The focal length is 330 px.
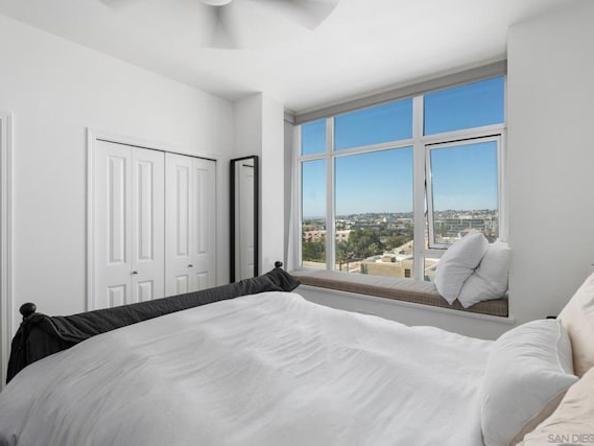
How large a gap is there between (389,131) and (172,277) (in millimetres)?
2619

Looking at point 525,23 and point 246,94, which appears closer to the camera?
point 525,23

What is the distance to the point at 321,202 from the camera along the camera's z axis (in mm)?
3904

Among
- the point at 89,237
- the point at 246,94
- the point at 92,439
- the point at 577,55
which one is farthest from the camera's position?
the point at 246,94

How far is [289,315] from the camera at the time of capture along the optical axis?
1.82 metres

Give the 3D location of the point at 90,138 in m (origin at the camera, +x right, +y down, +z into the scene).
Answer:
(-1.55, -0.63, 2.44)

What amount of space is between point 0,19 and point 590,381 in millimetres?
3221

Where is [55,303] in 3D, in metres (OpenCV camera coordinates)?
(-1.69, 0.56, 2.28)

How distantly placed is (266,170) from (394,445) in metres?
2.89

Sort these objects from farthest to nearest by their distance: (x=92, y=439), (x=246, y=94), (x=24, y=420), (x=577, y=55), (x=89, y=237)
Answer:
(x=246, y=94)
(x=89, y=237)
(x=577, y=55)
(x=24, y=420)
(x=92, y=439)

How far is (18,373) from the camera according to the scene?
1.33 meters

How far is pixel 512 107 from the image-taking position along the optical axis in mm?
2205

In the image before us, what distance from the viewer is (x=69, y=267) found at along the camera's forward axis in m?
2.34

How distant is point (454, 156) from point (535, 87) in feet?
3.15

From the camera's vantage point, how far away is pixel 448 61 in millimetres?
2666

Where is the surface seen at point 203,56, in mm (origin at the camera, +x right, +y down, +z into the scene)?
(-758, -1339, 2625)

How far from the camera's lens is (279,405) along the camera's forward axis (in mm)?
961

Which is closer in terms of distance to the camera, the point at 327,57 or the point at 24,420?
the point at 24,420

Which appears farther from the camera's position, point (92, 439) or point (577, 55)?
point (577, 55)

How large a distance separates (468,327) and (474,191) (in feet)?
4.02

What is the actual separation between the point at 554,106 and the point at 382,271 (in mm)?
2014

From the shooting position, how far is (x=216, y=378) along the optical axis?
1.12 m

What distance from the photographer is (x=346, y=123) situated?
12.1ft
